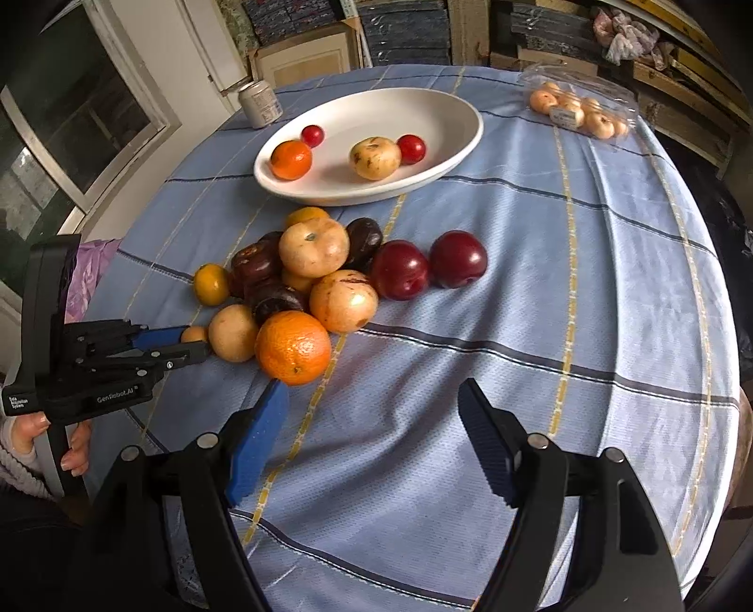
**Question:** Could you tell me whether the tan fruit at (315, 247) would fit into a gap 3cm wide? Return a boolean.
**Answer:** False

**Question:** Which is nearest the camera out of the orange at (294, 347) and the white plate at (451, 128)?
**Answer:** The orange.

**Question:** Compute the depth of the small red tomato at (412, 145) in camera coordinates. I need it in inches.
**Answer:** 9.3in.

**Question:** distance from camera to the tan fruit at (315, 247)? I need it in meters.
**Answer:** 0.172m.

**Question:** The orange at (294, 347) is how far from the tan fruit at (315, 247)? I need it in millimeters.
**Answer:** 62mm.

